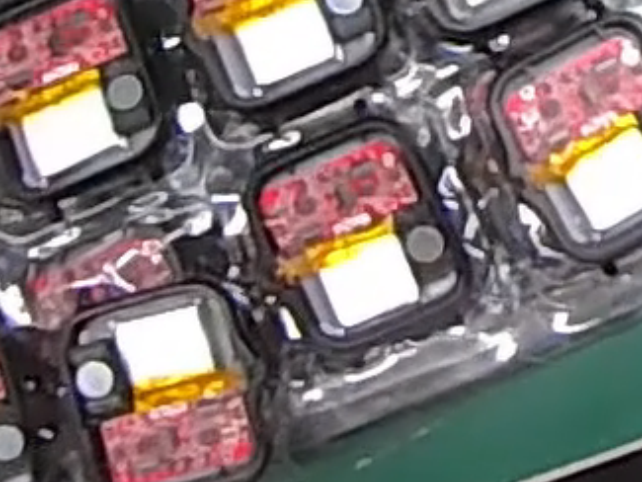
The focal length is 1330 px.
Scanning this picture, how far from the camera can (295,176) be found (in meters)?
0.266

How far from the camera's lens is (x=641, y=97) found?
259mm

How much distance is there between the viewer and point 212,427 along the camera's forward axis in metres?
0.275

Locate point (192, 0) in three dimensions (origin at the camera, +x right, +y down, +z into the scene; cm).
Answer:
(-2.5, -4.8, 26.5)

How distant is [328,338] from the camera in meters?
0.274

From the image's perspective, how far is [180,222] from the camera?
28.3 cm

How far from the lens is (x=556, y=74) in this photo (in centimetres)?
25.9

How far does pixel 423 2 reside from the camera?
26.3cm

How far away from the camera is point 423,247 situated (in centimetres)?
26.6

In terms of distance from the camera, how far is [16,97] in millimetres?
277

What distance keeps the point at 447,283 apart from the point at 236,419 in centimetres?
5.0

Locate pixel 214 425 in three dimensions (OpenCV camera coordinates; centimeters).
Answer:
(-2.1, 3.7, 27.5)

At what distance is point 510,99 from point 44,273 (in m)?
0.105

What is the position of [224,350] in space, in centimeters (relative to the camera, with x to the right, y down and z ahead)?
(-1.9, 2.2, 27.7)
